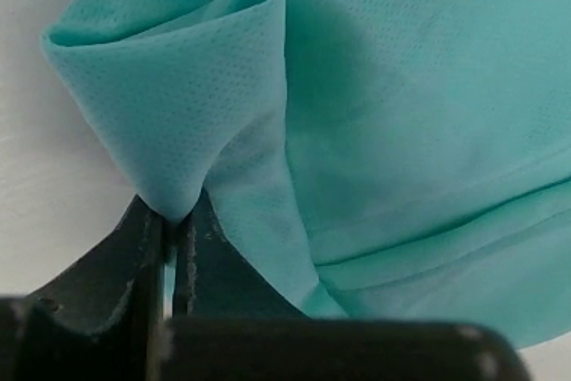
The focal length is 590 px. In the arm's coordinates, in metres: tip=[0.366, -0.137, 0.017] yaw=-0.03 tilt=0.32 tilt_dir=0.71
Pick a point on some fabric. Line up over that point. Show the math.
Fabric: at (408, 55)
Going straight down, the gripper lands at: (176, 187)
Gap right in the image ≈ 0.054 m
Gap up in the image ≈ 0.035 m
Image right, in the arm's axes = (cos(yaw), sin(yaw)) = (cos(-0.03), sin(-0.03)) = (1.000, -0.030)
Image up, in the arm's axes = (-sin(yaw), cos(yaw)) = (0.030, 1.000)
Move = gap right * image right + gap up * image up = 0.054 * (1.000, -0.030) + 0.035 * (0.030, 1.000) = (0.055, 0.033) m
New position = tip + move = (0.366, -0.137) + (0.055, 0.033) = (0.421, -0.104) m
Length of the move = sqrt(0.055^2 + 0.033^2) = 0.064 m
Lined up already (within 0.02 m)? 0.064 >= 0.02, so no
